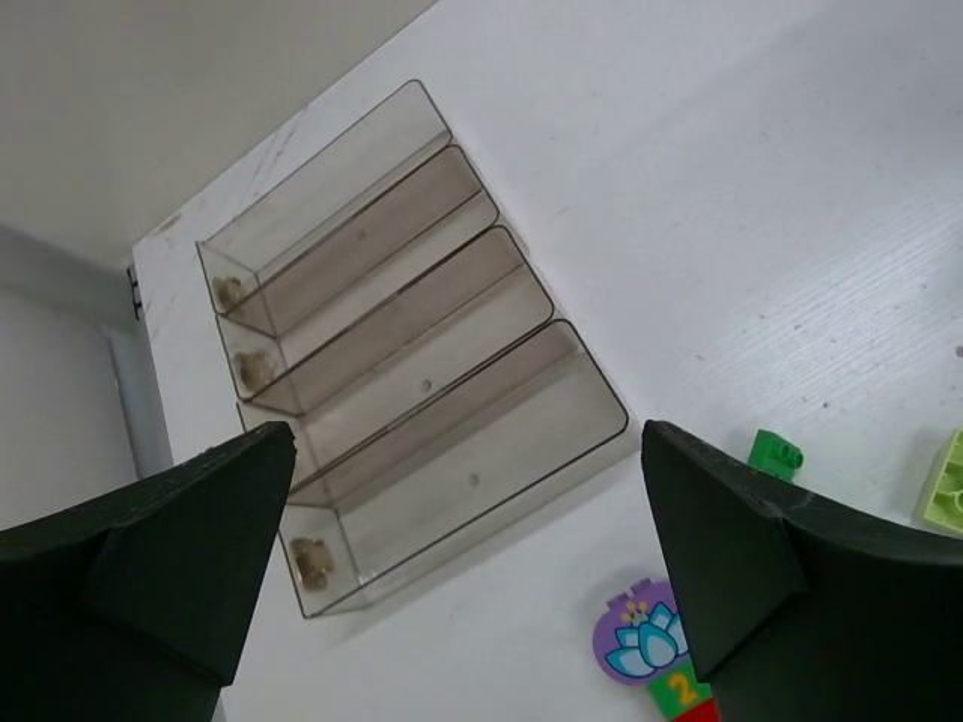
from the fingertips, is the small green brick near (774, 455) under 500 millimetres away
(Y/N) Y.
